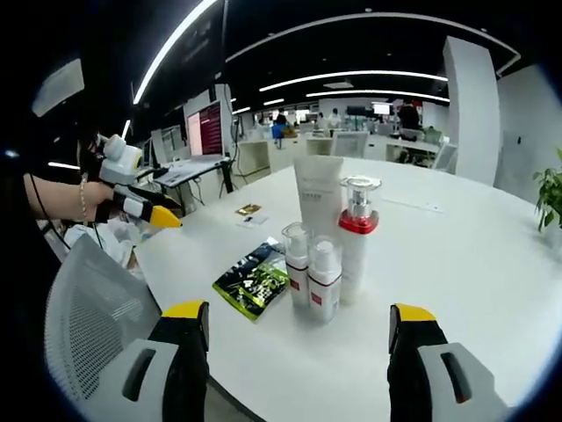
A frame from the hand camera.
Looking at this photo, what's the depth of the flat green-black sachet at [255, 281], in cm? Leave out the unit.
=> 28
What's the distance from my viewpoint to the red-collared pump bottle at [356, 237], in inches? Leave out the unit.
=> 7
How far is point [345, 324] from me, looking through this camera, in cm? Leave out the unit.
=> 20
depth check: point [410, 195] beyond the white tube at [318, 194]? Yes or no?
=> yes
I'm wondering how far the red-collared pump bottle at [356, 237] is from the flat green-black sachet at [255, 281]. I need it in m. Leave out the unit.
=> 0.18
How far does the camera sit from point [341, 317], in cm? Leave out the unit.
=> 21
